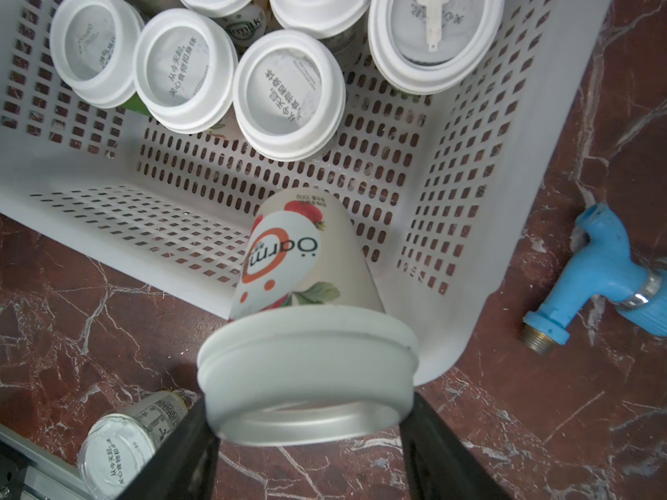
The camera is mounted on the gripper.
The estimated distance from the surface at (x=628, y=282) to the surface at (x=389, y=421) is twenty-one centimetres.
The distance from the camera to the surface at (x=136, y=259) is sixteen centimetres.
Taking depth into account, the surface at (x=136, y=259) and the surface at (x=646, y=116) are thirty-seven centimetres apart.
From where the picture was taken, the surface at (x=389, y=421) is about nine centimetres away.
From the surface at (x=600, y=346) to the surface at (x=116, y=184) it is forty-three centimetres.
The camera sees the surface at (x=628, y=282) at a depth of twenty centimetres.
Seen from the camera, the surface at (x=600, y=346) lies at a depth of twenty-three centimetres.
